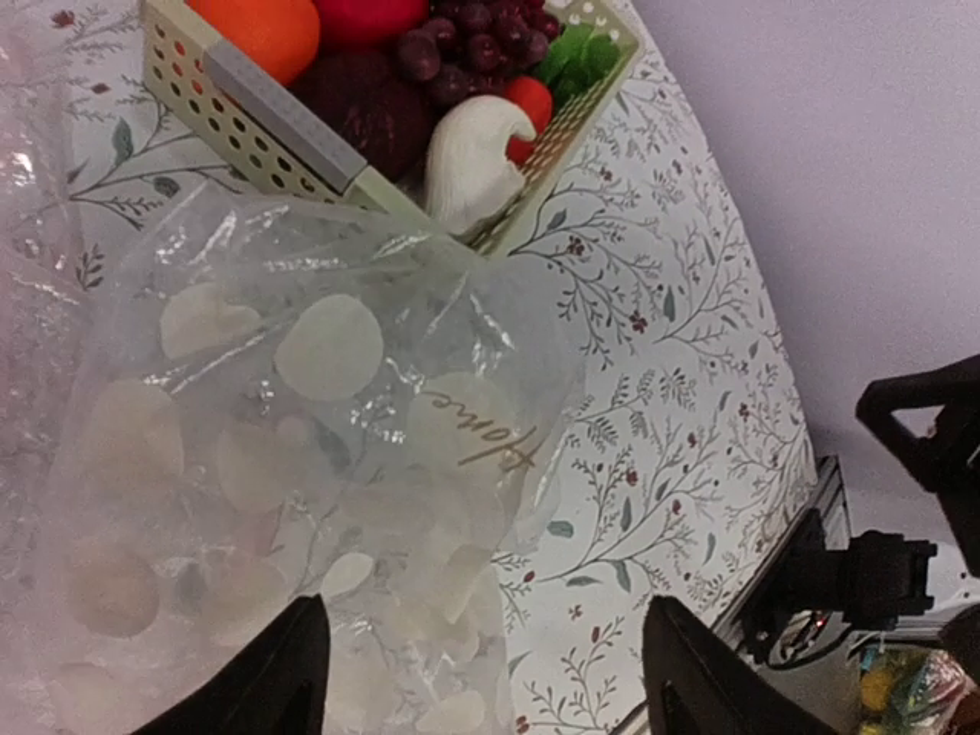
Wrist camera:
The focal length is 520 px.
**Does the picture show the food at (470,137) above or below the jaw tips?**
Above

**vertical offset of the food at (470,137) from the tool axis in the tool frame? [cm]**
8.3 cm up

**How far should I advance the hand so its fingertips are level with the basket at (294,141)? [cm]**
13.0 cm

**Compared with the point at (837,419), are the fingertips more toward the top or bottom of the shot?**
Bottom

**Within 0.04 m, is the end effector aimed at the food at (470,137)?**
No

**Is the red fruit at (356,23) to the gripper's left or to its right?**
Left

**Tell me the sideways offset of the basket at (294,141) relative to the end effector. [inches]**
2.8 in to the left

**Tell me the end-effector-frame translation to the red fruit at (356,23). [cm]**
6.8 cm to the left / 14.7 cm up / 21.5 cm forward

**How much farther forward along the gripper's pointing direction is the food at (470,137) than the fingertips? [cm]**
19.1 cm

